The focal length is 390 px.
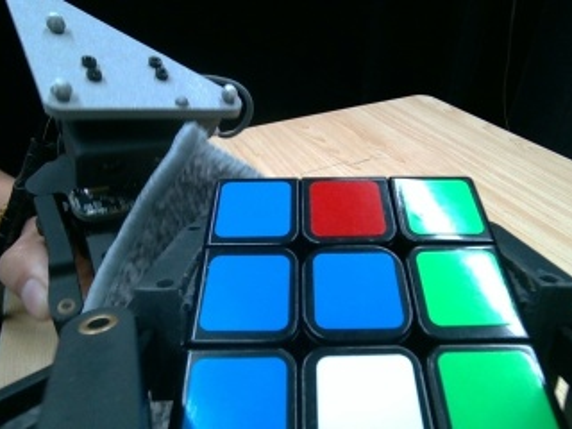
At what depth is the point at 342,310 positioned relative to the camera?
7.2cm

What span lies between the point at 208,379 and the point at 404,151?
0.464 m

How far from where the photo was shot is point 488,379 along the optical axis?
0.199 ft

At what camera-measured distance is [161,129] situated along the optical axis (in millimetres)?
153

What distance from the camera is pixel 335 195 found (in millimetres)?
91

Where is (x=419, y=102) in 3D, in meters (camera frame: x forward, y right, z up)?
(0.621, 0.217, 0.182)

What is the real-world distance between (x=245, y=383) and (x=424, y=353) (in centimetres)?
3.2

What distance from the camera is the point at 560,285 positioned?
2.75 inches

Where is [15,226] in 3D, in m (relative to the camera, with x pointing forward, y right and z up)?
(0.222, -0.150, -0.006)

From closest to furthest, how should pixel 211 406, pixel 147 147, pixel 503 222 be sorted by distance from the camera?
pixel 211 406 → pixel 147 147 → pixel 503 222

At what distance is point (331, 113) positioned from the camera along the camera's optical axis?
59.1cm

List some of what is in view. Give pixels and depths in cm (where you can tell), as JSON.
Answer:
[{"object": "cube", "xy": [347, 295], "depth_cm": 7.3}, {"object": "cloth", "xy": [154, 210]}]

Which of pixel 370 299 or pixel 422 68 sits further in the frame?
pixel 422 68

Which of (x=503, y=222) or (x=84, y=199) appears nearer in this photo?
(x=84, y=199)

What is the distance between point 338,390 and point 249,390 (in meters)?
0.014

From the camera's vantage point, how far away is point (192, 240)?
0.091 metres

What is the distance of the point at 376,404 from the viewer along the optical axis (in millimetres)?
59
